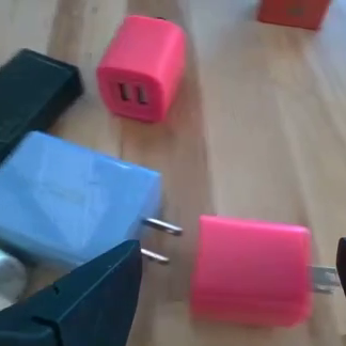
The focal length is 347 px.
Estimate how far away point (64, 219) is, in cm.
12.4
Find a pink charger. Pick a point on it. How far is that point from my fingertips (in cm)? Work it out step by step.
Where the fingertips would meet: pixel (246, 251), depth ≈ 10.9 cm
Pink charger: pixel (251, 268), depth ≈ 11.8 cm
Ahead = object depth - fingertip depth = 11.8 - 10.9 = 0.9 cm
Right of the fingertips ≈ 0.2 cm
Down from the fingertips ≈ 0.7 cm
Distance = sqrt(ahead^2 + right^2 + down^2) = sqrt(0.9^2 + 0.2^2 + 0.7^2) = 1.2 cm
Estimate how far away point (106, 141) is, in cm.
17.5
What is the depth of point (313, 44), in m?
0.23
